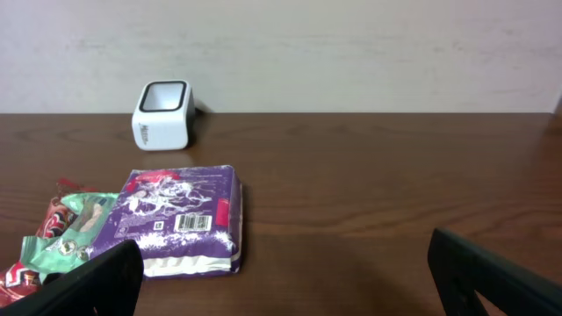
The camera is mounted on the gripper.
Is the red snack packet @ (20, 284) sitting left or right of the fingertips?
Left
Is the separation between the barcode @ (190, 223) and the tool tip below 30 cm? (Y/N)
Y
Find the left/right offset of the green packet @ (54, 254) relative to the tips of the gripper. Report lengths in centimetres.
Left 19.8 cm
find the forward offset of the green packet @ (54, 254) from the fingertips along the gripper's axis
Report lengths in centimetres.
11.6 cm
What's the vertical misalignment between the gripper heading and the red snack packet @ (20, 284), seen in the wrist cam? Report lengths in centimetres.
Down 12.5 cm
